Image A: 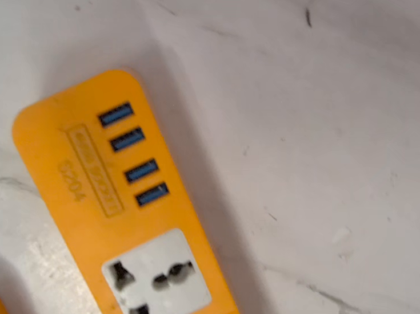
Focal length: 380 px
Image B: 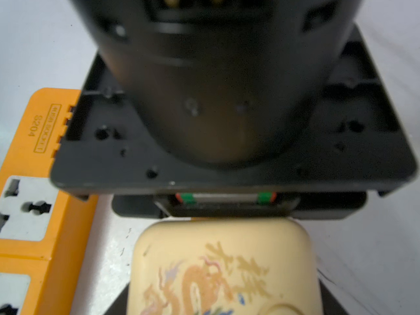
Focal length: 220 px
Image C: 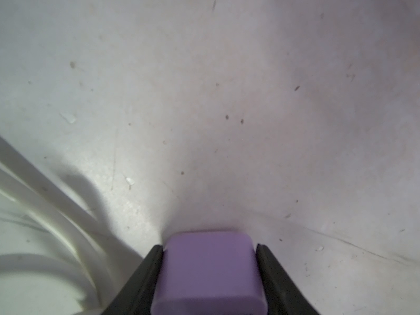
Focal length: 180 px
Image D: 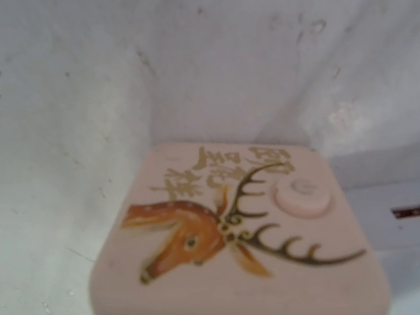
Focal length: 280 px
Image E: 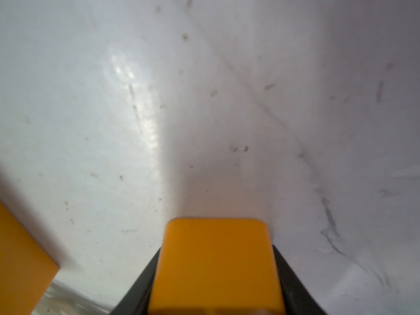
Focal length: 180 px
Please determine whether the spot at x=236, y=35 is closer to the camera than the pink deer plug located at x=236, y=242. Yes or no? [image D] No.
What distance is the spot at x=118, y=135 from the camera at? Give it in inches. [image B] Approximately 2.8 in.
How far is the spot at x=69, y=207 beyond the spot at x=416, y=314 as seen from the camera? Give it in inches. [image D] Approximately 0.9 in.
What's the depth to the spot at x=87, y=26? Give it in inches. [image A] I'd say 6.3 in.
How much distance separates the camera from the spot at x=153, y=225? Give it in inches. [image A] Looks like 5.9 in.
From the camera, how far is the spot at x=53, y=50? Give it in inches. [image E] The camera is 1.7 in from the spot at x=53, y=50.
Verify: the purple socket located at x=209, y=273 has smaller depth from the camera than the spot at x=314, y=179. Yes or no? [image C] Yes.
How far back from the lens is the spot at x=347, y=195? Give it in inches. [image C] Looks like 4.2 in.
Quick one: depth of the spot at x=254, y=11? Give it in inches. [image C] Around 2.5 in.
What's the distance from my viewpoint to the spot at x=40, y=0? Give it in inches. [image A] Roughly 6.1 in.
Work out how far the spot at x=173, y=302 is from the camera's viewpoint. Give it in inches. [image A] 6.2 in.
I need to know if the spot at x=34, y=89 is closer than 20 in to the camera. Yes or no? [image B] Yes.
